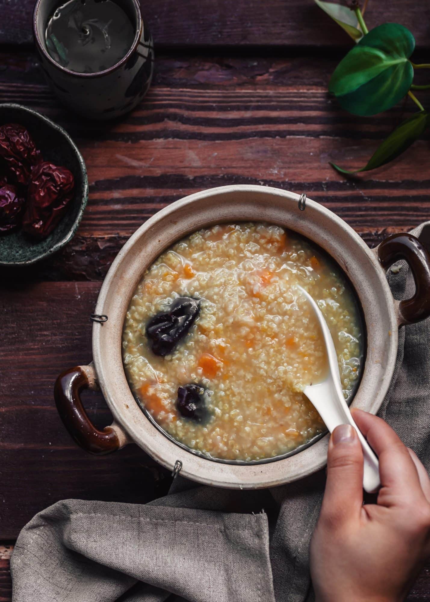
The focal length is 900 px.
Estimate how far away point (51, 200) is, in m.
0.61
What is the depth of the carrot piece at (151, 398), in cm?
58.6
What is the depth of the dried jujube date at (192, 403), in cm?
57.8
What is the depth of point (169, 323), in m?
0.58
